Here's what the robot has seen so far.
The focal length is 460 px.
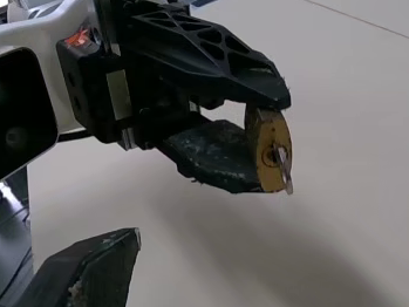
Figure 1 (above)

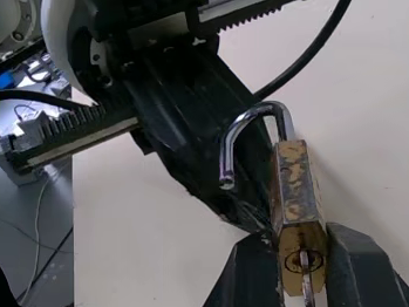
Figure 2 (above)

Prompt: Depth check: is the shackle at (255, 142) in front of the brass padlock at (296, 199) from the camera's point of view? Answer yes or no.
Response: No.

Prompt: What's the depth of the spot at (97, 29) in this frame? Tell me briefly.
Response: 14.3 cm.

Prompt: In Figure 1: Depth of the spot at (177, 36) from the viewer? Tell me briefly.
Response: It's roughly 15.7 cm from the lens.

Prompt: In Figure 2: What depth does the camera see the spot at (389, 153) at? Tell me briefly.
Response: The camera is 25.6 cm from the spot at (389, 153).

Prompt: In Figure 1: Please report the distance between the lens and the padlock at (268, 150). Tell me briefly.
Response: 14.1 cm, roughly.

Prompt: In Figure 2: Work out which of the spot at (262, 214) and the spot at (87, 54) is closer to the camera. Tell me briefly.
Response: Going with the spot at (262, 214).

